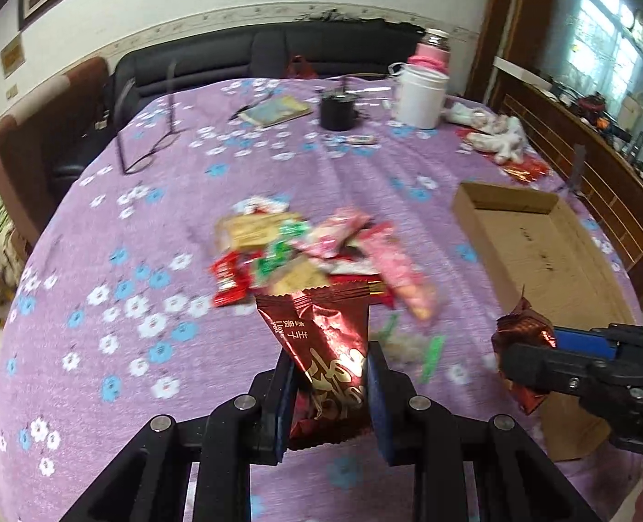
### I'd like the distance from the camera to pixel (211,180). I need it in cm.
Roughly 32.2 centimeters.

### How far away from the viewer does pixel (224,77) sit in cm?
Approximately 115.3 centimeters.

### Tell me which of pixel (116,388) and pixel (250,150) sits nearer to the lens.
The closer one is pixel (116,388).

